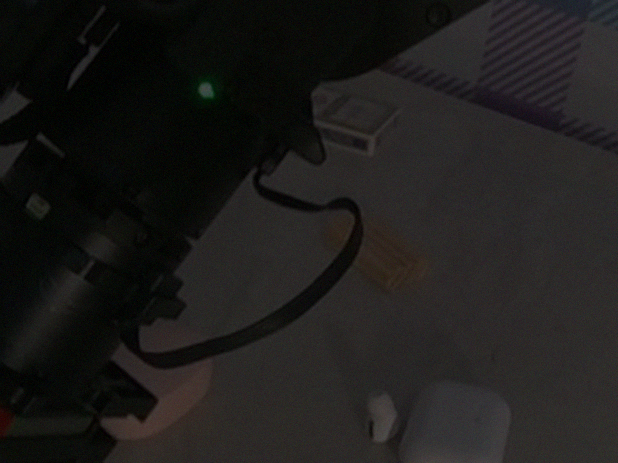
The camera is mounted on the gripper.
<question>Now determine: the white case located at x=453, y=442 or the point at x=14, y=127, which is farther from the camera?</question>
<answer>The white case located at x=453, y=442.</answer>
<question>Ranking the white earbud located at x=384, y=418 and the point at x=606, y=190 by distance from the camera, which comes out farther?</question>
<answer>The point at x=606, y=190.</answer>
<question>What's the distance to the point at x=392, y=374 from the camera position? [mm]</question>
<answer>423 millimetres.</answer>
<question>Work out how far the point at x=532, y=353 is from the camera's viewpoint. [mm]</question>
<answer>445 millimetres.</answer>
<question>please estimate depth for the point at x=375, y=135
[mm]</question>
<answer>623 millimetres.</answer>
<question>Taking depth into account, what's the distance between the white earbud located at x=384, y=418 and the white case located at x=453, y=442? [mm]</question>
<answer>35 millimetres.</answer>
